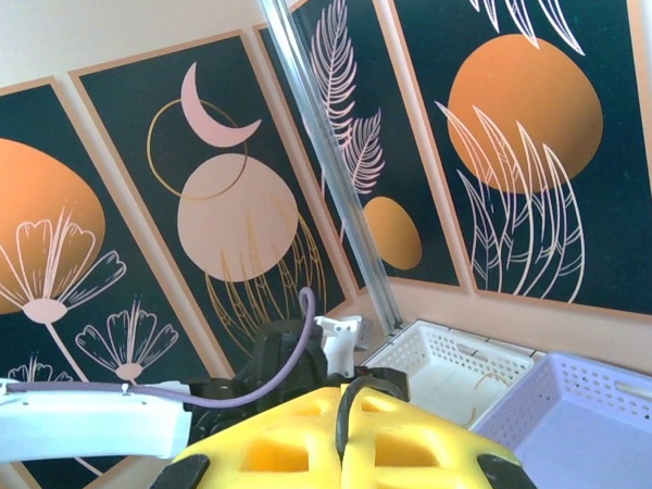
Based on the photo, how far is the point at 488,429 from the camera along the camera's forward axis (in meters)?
0.575

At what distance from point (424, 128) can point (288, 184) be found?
0.313m

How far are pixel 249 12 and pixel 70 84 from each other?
14.38 inches

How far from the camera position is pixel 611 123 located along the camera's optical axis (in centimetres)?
52.0

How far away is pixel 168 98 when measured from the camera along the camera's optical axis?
0.772 meters

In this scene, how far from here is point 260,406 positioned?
1.439 feet

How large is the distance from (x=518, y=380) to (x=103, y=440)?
533 millimetres

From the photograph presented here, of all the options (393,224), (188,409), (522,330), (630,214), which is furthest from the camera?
(393,224)

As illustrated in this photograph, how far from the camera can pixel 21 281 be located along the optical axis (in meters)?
0.657

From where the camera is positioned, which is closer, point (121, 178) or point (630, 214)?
point (630, 214)

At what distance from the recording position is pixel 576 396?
0.628 m

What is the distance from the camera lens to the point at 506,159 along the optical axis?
2.135ft

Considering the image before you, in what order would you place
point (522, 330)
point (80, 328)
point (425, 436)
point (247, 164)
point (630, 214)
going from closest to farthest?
point (425, 436), point (630, 214), point (80, 328), point (522, 330), point (247, 164)

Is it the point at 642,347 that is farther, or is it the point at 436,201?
the point at 436,201

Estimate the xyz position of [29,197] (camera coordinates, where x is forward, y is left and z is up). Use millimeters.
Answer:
(659, 454, 72)

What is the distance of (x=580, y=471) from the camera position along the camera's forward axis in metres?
0.536

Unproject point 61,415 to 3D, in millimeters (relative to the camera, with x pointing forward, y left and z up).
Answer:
(360, 223, -144)

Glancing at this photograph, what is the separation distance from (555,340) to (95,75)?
896mm

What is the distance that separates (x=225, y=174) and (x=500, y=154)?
0.498 m

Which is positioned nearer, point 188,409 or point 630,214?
point 188,409

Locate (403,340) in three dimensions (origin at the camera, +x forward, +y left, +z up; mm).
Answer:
(850, -155, -192)

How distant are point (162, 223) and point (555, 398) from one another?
2.346ft

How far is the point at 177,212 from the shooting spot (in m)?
0.789
